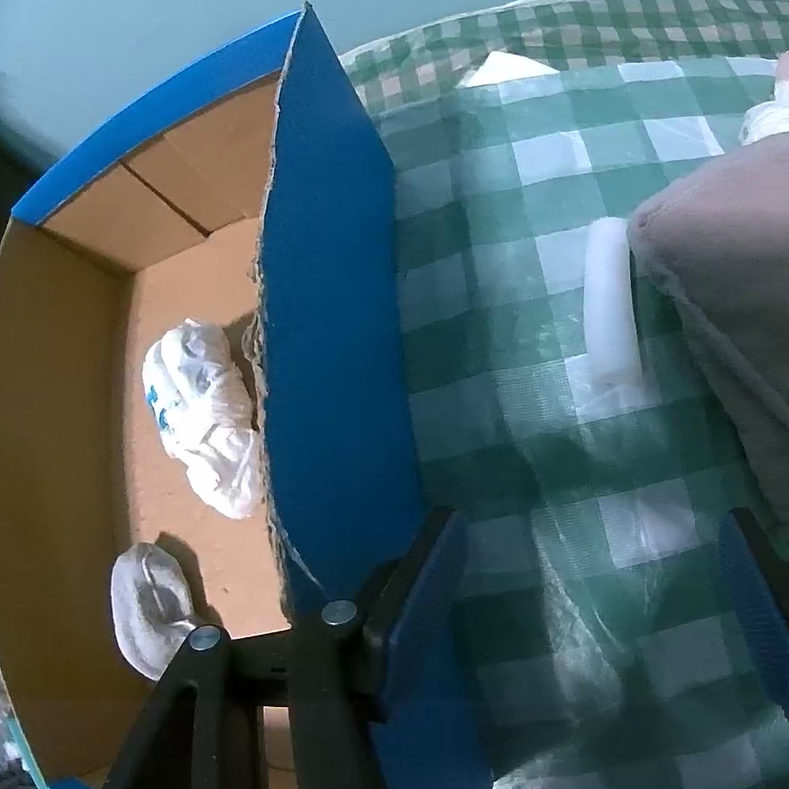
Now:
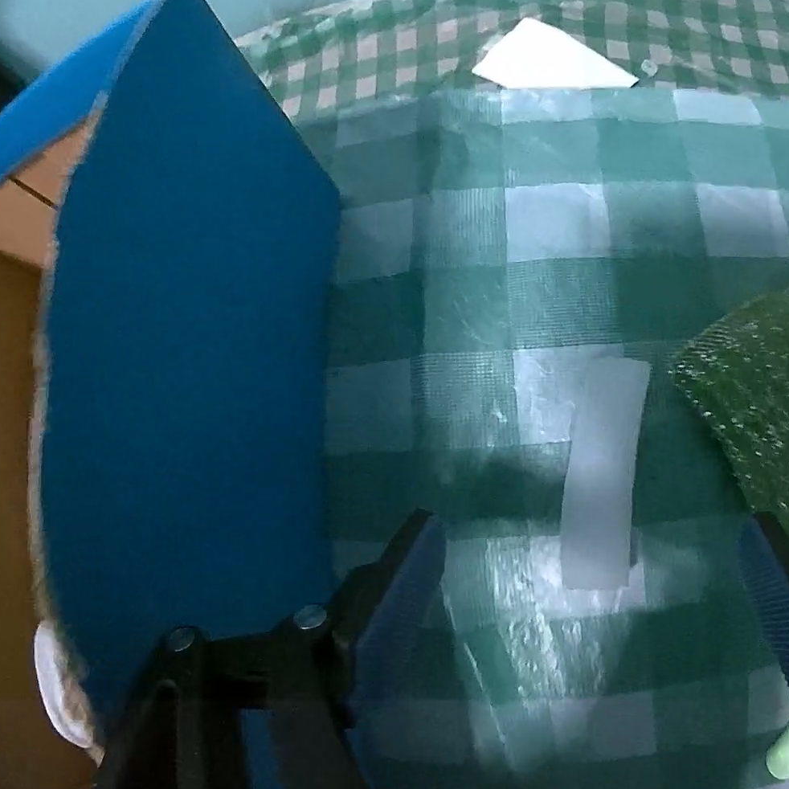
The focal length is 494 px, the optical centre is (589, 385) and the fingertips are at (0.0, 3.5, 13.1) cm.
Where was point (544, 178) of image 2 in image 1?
[537, 133]
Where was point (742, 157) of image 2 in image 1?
[674, 99]
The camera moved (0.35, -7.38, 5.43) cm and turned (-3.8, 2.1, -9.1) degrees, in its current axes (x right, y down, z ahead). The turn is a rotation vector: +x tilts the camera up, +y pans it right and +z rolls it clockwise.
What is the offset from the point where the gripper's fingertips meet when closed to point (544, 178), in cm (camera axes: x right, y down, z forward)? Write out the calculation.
In image 1: (537, 133)
Lens distortion: too large to triangulate
Estimated depth ~ 16.5 cm
Right of the camera ~ -1.6 cm
Down from the camera ~ -7.4 cm
Offset = (right, down, depth) - fingertips = (-1.6, -7.4, 16.5) - (0.0, 3.5, 13.1) = (-1.6, -10.9, 3.4) cm
Would closing now pinch that exact spot? no
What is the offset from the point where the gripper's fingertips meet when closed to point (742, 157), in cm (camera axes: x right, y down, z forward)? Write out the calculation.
In image 1: (674, 99)
Lens distortion: too large to triangulate
Estimated depth ~ 17.2 cm
Right of the camera ~ 6.0 cm
Down from the camera ~ -8.9 cm
Offset = (right, down, depth) - fingertips = (6.0, -8.9, 17.2) - (0.0, 3.5, 13.1) = (6.0, -12.4, 4.1) cm
Would closing now pinch that exact spot? no
